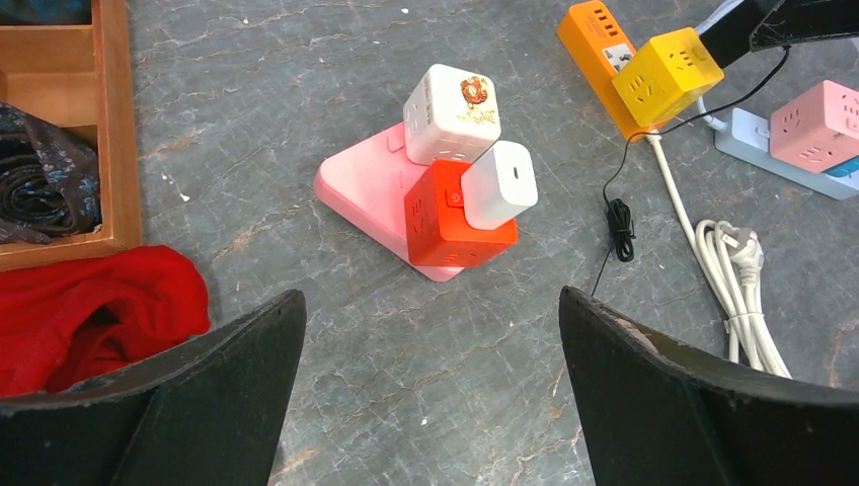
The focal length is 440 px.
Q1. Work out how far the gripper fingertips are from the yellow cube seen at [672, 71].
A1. 0.355m away.

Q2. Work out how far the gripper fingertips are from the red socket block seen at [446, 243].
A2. 0.135m away.

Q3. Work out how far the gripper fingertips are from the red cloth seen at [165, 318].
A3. 0.216m away.

